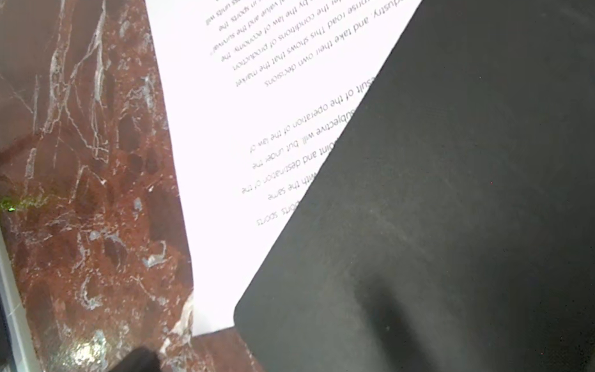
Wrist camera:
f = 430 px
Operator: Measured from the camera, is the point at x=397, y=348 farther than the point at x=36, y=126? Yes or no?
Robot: no
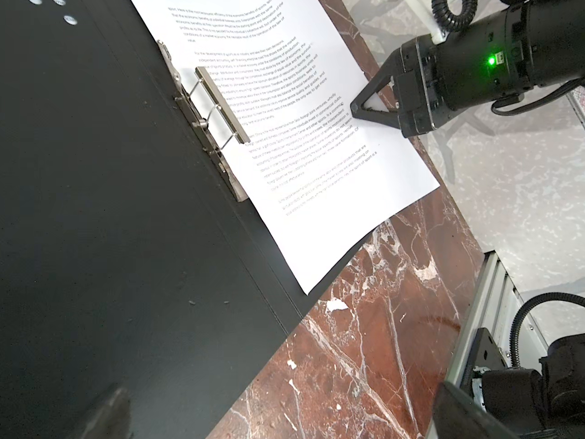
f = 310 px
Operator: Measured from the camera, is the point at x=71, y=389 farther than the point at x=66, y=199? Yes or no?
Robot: no
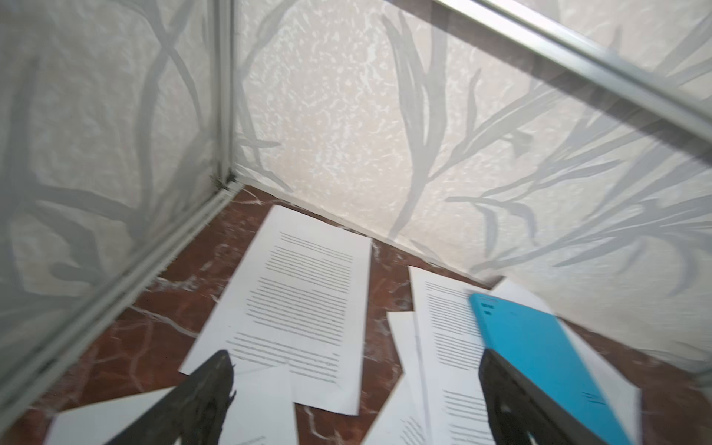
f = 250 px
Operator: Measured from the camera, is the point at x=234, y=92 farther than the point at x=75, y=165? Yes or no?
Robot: yes
